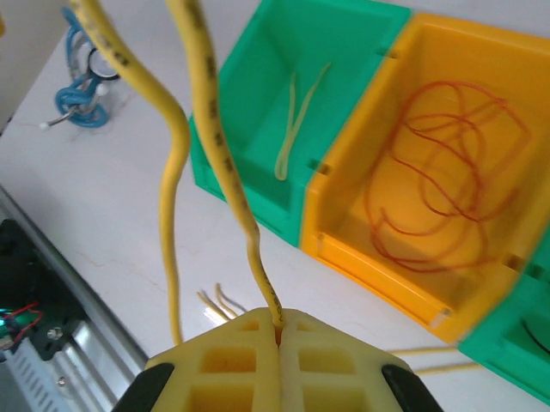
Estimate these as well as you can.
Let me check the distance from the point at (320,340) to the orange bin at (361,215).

21.5cm

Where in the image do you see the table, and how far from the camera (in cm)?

(104,197), 39.9cm

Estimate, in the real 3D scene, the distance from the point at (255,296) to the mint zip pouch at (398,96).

The camera can't see the mint zip pouch from here.

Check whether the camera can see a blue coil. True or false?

True

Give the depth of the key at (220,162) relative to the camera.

I'd need a view that shows the key, and this one doesn't.

